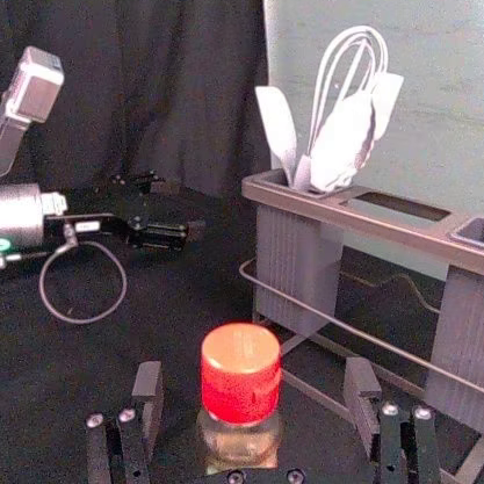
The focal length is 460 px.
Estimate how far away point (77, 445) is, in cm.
33.7
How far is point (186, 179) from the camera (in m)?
1.038
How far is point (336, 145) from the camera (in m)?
0.305
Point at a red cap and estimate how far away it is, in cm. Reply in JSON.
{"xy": [242, 374], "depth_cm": 15.9}
